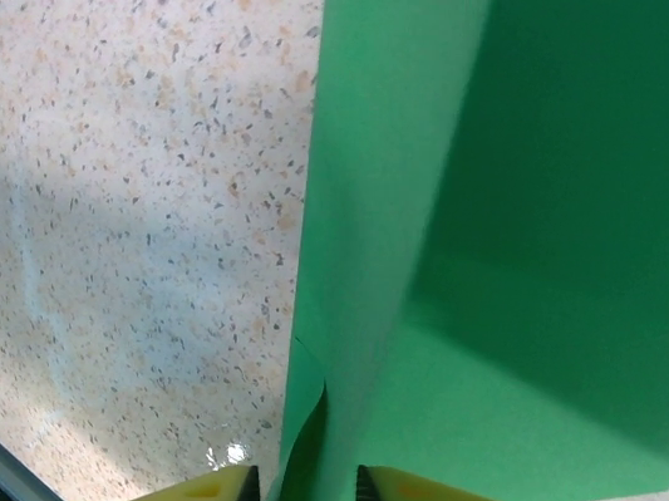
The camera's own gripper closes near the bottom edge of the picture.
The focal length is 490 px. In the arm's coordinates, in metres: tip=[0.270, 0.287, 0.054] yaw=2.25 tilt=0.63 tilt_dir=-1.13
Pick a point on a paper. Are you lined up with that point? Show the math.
Paper: at (497, 327)
Spot straight below the gripper: (386, 413)
Offset right in the image: about 0.022 m
Offset up in the image: about 0.026 m
Image right, in the arm's axes = (cos(yaw), sin(yaw)) = (cos(2.25), sin(2.25)) = (-0.628, 0.778)
Image up, in the arm's axes = (-sin(yaw), cos(yaw)) = (-0.778, -0.628)
Move = offset right * image right + offset up * image up = 0.022 * (-0.628, 0.778) + 0.026 * (-0.778, -0.628) = (-0.034, 0.001) m
Goal = tip + move = (0.270, 0.287) + (-0.034, 0.001) = (0.236, 0.288) m
Distance to move = sqrt((-0.034)^2 + 0.001^2) = 0.034 m
Lined up (within 0.02 m)? 0.034 >= 0.02, so no
